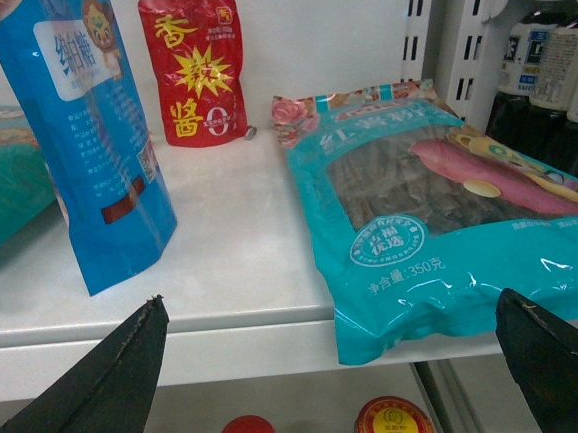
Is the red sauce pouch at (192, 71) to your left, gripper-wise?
yes

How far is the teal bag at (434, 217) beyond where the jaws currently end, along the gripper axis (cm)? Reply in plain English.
The remaining forward travel before the fingers are even with the teal bag at (434, 217) is 12.3 centimetres.

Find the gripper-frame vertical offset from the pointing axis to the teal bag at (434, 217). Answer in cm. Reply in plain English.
For the arm to point straight at the teal bag at (434, 217), its up/down shift in the end effector's frame is 4.1 centimetres down.

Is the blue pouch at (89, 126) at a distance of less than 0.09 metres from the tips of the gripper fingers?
no

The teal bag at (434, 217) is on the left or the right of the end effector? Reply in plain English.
The teal bag at (434, 217) is positioned to the gripper's right.

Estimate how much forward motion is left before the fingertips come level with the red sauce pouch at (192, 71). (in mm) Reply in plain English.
Along where the gripper points, the separation between its tips and the red sauce pouch at (192, 71) is 369 millimetres.

